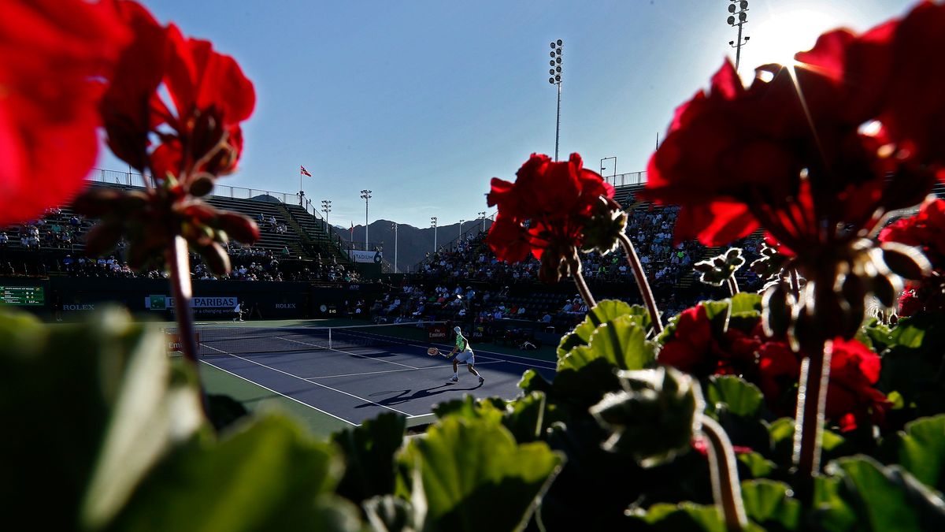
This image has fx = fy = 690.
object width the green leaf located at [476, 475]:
7 centimetres
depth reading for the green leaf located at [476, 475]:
33 centimetres
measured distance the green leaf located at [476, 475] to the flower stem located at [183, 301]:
17 centimetres
